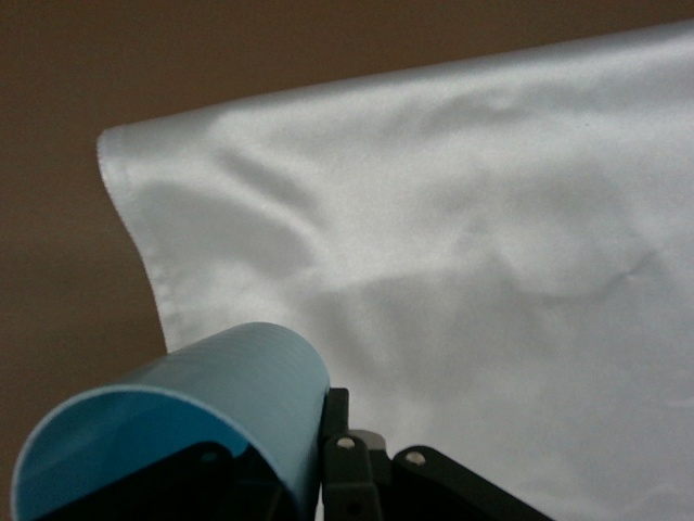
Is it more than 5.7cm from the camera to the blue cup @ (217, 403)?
yes
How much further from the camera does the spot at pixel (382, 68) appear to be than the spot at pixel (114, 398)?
about 11.3cm
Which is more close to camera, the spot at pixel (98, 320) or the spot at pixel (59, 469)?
the spot at pixel (59, 469)
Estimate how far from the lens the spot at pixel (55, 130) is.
about 24.8cm
